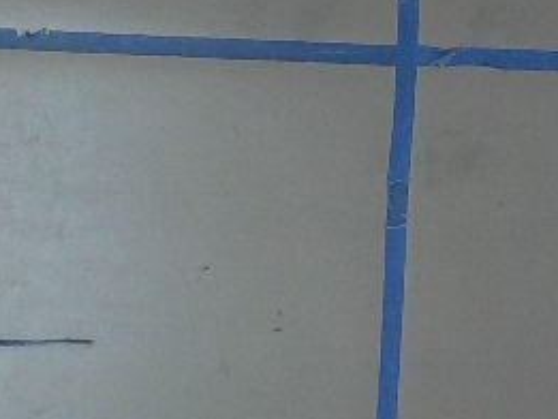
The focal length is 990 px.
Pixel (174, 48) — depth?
About 476 millimeters from the camera.
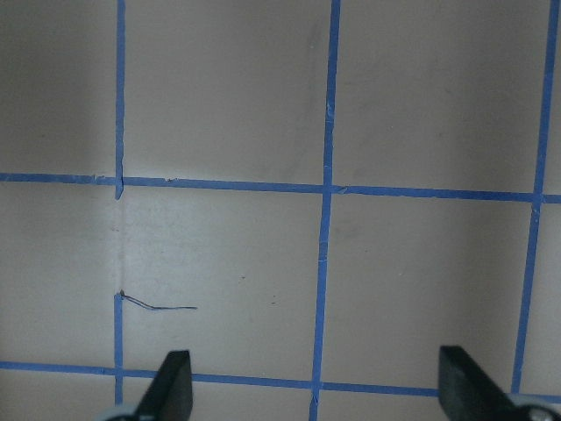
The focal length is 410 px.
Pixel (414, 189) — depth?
About 464 millimeters from the camera.
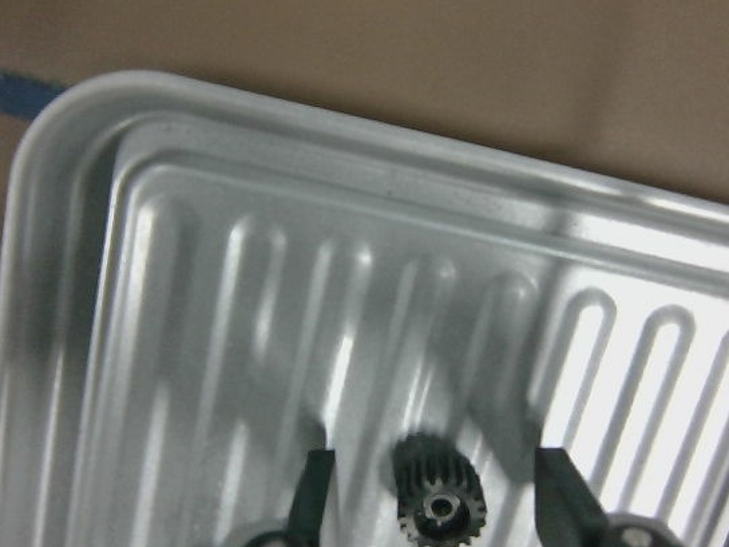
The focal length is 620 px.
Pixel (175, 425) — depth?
About 151 millimeters from the camera.
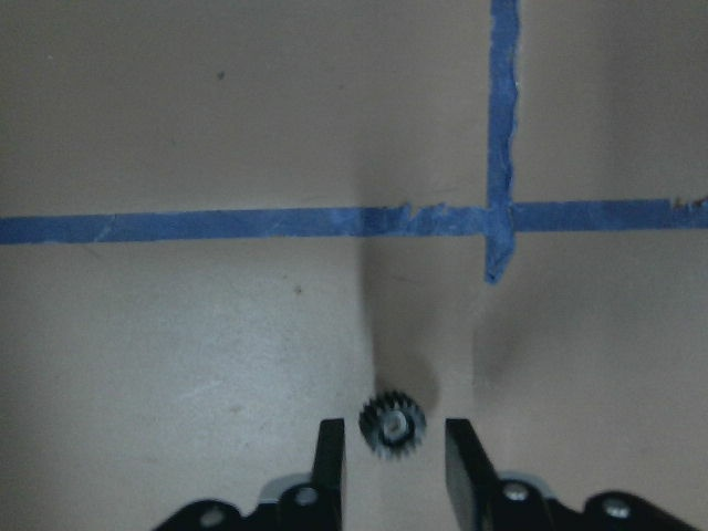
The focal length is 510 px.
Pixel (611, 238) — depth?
About 172 millimeters from the camera.
